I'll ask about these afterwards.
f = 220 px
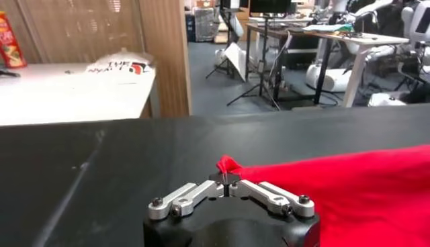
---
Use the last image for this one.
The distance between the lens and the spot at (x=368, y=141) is 416 mm.
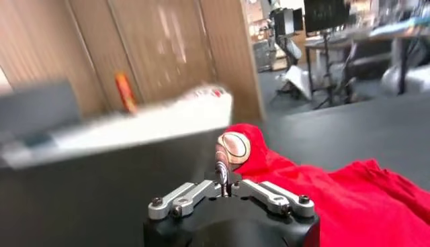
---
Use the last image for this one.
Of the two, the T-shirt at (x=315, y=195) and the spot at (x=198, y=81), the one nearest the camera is the T-shirt at (x=315, y=195).
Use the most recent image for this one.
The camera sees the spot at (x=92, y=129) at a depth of 1007 mm.
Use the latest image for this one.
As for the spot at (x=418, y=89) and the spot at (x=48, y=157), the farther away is the spot at (x=418, y=89).
